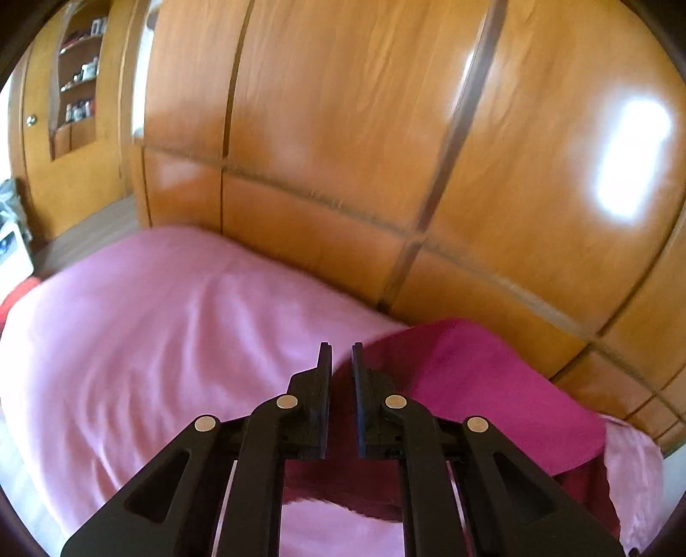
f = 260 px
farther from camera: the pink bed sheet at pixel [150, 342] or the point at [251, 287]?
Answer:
The point at [251, 287]
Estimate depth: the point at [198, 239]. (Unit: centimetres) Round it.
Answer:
41 cm
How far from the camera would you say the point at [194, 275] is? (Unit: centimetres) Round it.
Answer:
34 cm
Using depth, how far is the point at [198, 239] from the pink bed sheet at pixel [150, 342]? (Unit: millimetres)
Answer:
212 mm
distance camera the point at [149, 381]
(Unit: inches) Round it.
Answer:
9 in
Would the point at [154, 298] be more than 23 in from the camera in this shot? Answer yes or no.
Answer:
No
